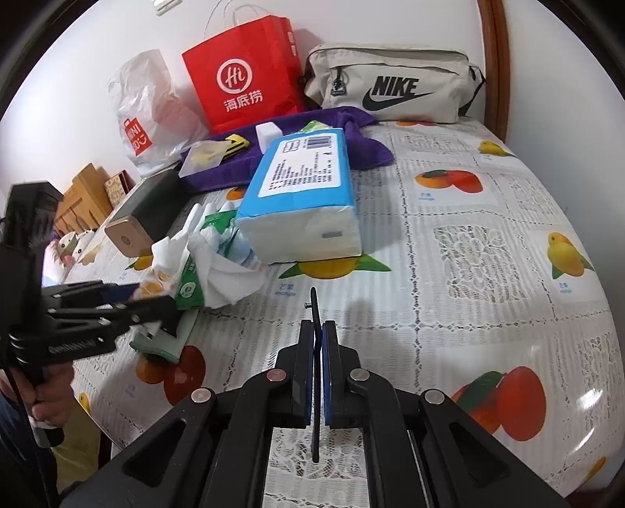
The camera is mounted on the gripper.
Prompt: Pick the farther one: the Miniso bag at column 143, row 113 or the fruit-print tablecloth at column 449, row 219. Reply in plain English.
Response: The more distant is the Miniso bag.

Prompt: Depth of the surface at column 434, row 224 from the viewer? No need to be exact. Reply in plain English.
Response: Somewhere near 20 cm.

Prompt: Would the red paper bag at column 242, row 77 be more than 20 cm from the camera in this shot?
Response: Yep.

